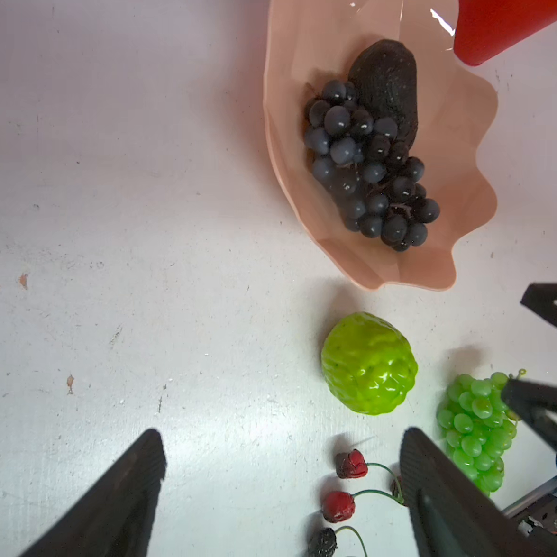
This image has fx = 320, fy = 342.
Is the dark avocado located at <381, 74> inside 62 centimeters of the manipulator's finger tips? yes
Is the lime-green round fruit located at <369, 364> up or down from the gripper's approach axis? down
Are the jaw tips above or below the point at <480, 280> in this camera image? below
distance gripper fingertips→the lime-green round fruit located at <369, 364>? approximately 15.6 centimeters
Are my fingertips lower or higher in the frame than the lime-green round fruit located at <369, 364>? lower
